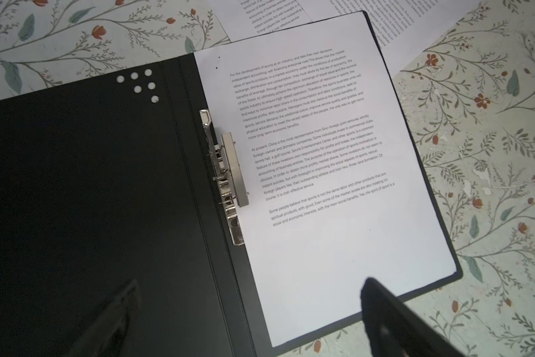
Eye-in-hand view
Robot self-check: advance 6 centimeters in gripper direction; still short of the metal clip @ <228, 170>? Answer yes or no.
Yes.
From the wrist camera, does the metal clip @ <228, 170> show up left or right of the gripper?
Left.
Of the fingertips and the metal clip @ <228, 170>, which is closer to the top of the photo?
The metal clip @ <228, 170>.
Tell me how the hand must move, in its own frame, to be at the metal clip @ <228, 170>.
Left: 1.8 centimeters; down: 2.1 centimeters; forward: 14.0 centimeters.
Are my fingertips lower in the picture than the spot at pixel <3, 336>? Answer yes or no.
No.
